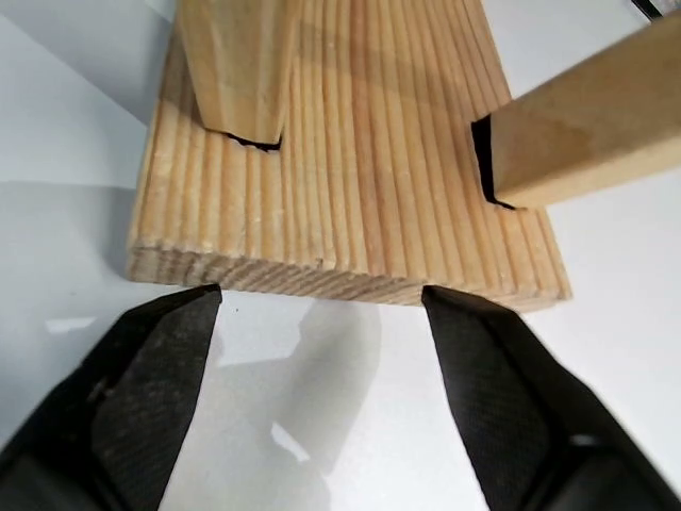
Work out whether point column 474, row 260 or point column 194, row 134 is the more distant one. point column 474, row 260
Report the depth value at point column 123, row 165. roughly 11.2 centimeters
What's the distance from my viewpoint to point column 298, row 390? roughly 11.3 centimeters
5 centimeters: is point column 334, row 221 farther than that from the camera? yes
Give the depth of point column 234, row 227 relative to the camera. roughly 9.2 centimeters
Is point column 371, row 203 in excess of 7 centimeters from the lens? yes
